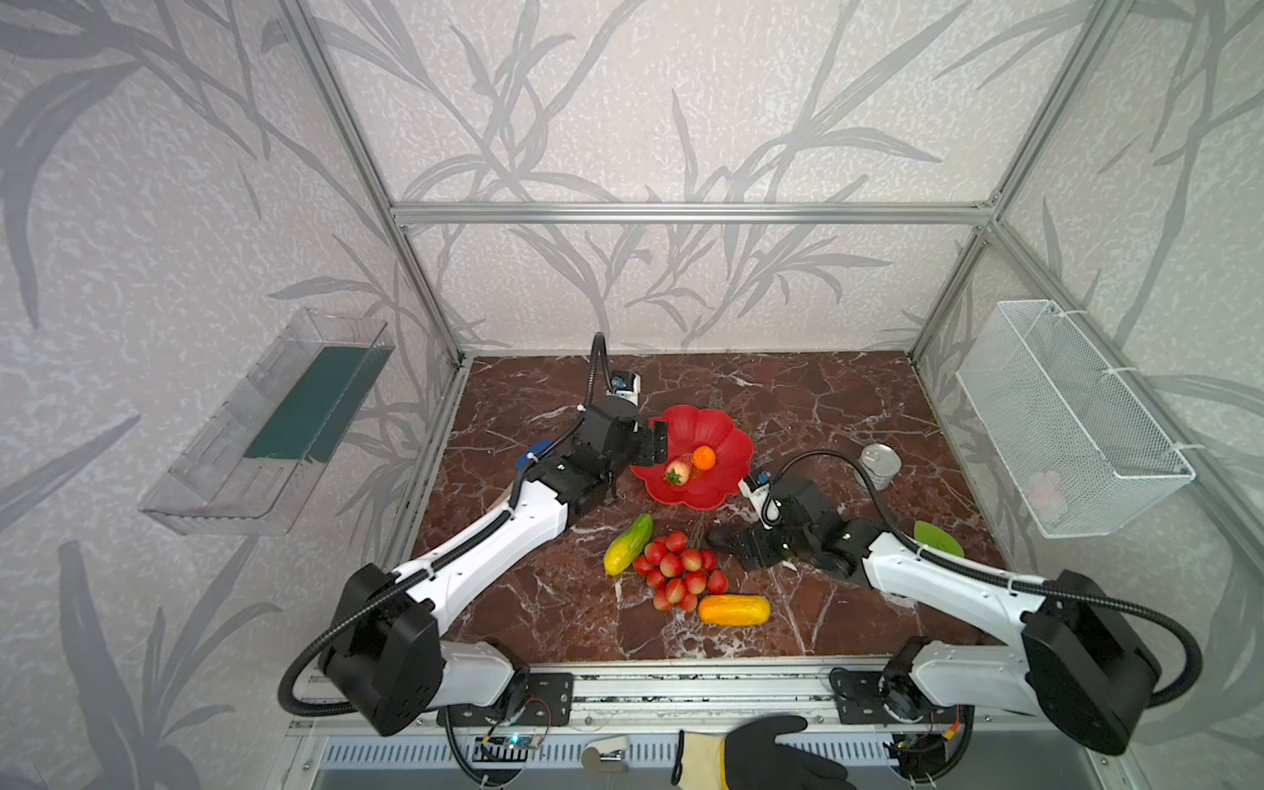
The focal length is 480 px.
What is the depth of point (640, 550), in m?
0.886
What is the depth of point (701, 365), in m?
1.220
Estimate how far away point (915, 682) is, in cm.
63.9
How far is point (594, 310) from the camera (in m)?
1.180
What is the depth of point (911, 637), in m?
0.703
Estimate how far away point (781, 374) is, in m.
1.203
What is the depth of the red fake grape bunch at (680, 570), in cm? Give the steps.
Edge pixels: (663, 536), (698, 605)
Real span: about 12.9 cm
Span in the image = sqrt((698 - 663)^2 + (605 - 536)^2) = 77 px
Distance = focal length * real span / span in the image = 480 * 12.9 / 77 = 80.4 cm
